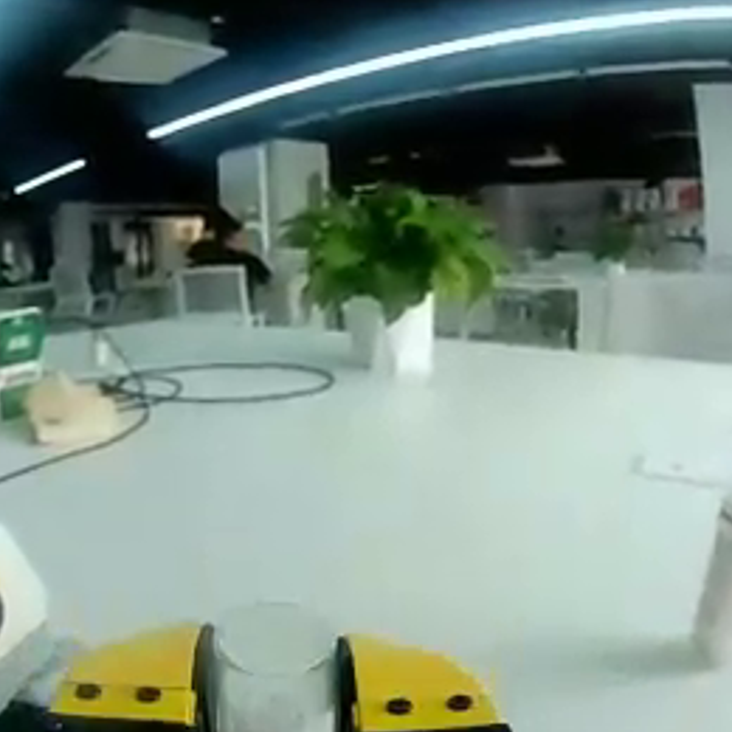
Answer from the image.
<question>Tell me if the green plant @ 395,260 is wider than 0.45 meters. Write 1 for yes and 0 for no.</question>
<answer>0</answer>
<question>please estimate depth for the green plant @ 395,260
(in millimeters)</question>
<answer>877 millimeters.</answer>
